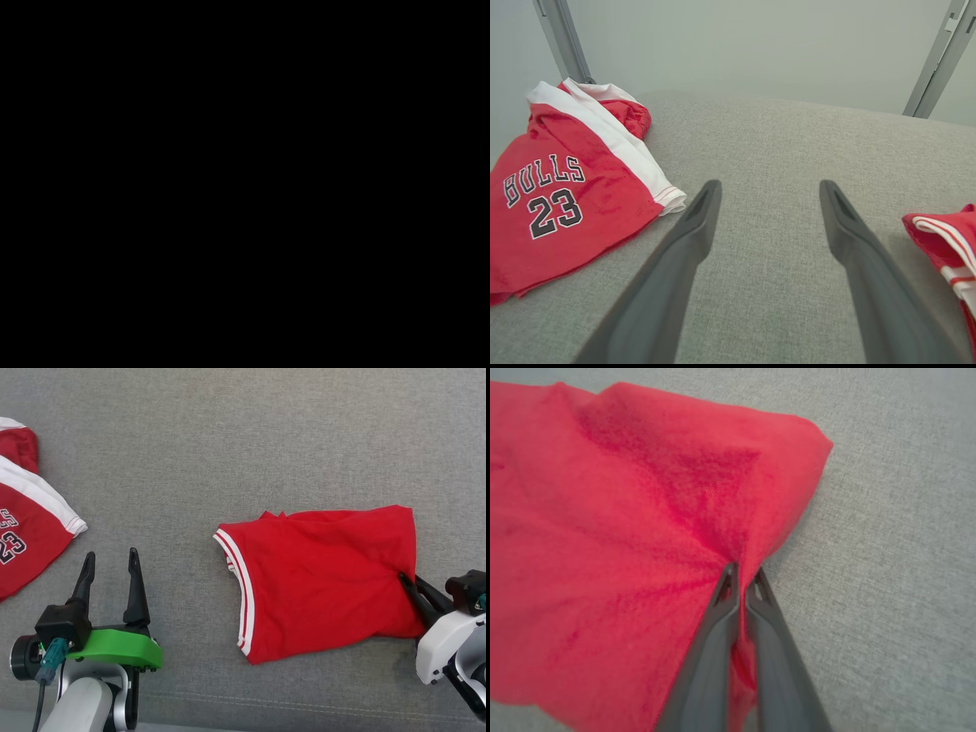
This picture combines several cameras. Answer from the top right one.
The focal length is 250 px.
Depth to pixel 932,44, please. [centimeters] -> approximately 51.5 cm
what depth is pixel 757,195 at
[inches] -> approximately 9.1 in
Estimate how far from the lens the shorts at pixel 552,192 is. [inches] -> approximately 8.2 in
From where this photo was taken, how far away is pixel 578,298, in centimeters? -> approximately 17.5 cm
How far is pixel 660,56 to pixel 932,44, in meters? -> approximately 0.707 m
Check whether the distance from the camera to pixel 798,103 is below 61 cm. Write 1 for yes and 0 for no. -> 1
